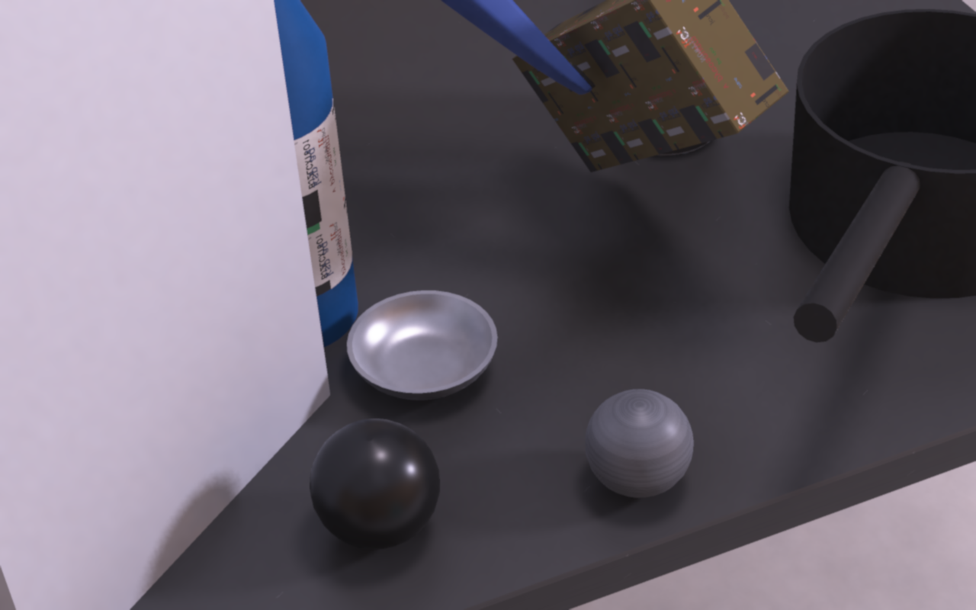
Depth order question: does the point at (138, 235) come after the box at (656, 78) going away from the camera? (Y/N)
N.
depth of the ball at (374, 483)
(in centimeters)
84.4 centimetres.
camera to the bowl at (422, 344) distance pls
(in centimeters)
99.7 centimetres.
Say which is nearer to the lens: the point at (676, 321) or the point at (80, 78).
The point at (80, 78).
